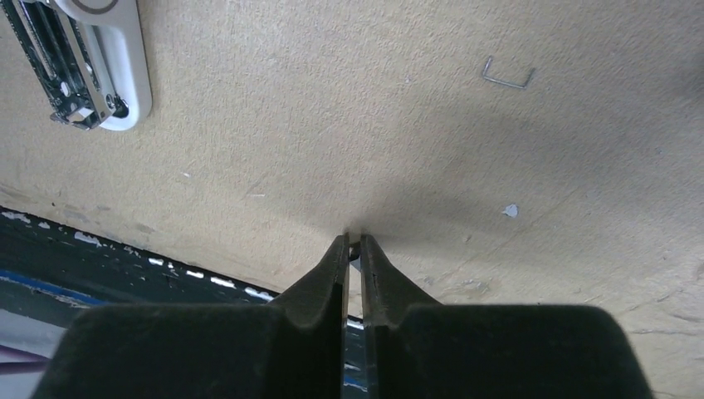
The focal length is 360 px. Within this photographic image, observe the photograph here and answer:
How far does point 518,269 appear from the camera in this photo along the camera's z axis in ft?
0.483

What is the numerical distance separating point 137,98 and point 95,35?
0.021 metres

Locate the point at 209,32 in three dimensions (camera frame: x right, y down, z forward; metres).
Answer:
(-0.044, -0.050, 0.105)

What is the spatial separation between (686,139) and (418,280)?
104mm

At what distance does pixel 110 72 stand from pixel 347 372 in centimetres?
19.8

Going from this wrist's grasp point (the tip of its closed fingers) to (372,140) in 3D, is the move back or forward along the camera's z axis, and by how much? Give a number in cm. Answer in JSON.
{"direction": "back", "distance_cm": 3.1}

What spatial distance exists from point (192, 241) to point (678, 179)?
190 millimetres

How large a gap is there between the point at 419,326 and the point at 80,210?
19.6cm

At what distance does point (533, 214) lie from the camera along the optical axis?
128 millimetres

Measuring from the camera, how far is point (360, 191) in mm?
134

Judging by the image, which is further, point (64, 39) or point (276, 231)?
point (276, 231)

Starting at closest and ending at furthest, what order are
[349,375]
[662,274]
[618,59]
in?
[618,59]
[662,274]
[349,375]

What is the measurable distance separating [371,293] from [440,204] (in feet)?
0.184

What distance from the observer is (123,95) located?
11.3cm

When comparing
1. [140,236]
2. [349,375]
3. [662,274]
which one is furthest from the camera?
[349,375]

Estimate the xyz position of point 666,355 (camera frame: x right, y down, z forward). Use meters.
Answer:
(0.145, 0.071, 0.168)

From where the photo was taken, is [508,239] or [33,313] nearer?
[508,239]

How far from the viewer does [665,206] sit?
11.7cm

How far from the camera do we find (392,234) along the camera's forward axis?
0.480 feet

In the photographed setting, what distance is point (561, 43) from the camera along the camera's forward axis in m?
0.091

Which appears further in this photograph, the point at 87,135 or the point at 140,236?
the point at 140,236

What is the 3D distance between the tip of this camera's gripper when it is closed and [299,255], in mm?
31

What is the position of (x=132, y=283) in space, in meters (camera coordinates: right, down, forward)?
(-0.127, 0.044, 0.201)

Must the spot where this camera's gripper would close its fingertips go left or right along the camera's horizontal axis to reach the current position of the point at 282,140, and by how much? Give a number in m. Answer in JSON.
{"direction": "left", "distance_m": 0.025}

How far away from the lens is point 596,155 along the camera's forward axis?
10.9cm

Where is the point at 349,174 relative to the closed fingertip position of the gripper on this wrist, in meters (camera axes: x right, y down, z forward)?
(-0.002, -0.026, -0.020)

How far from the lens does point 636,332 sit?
0.529 feet
